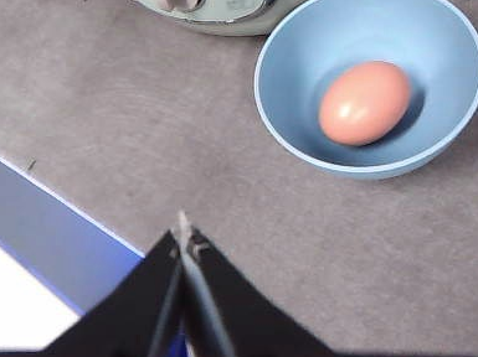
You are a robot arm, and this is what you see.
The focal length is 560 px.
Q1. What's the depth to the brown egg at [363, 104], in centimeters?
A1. ~32.1 cm

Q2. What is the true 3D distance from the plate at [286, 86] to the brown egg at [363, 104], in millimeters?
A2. ~51 mm

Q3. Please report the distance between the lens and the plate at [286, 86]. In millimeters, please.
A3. ~352 mm

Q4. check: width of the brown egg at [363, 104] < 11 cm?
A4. yes

